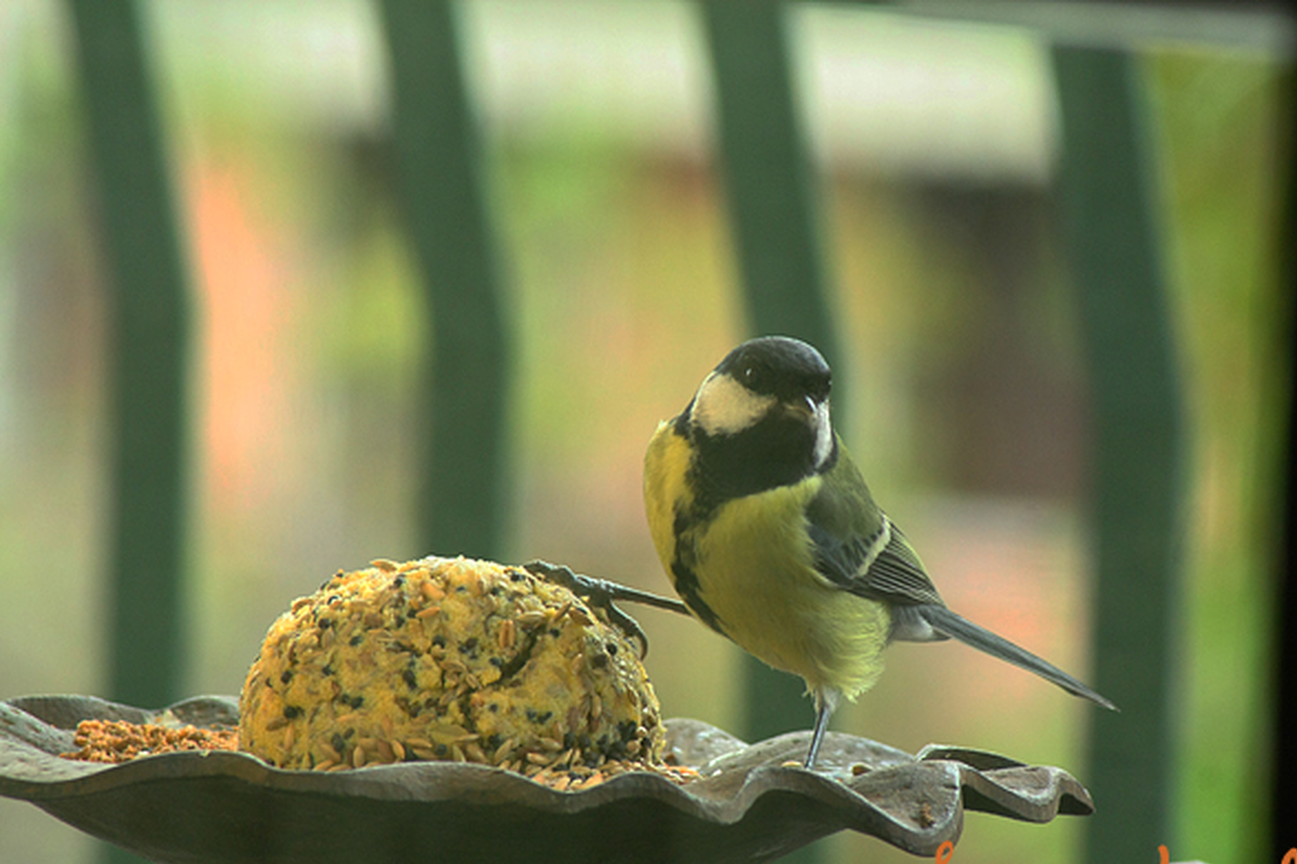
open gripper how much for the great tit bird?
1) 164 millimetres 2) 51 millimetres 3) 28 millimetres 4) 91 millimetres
2)
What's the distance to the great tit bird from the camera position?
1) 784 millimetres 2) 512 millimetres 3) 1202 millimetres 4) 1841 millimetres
2)
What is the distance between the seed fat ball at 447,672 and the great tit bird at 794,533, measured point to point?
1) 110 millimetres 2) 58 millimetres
1)
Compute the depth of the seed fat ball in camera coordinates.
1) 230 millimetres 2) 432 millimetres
2)
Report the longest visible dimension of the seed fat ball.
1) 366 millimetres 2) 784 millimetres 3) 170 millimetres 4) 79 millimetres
4)
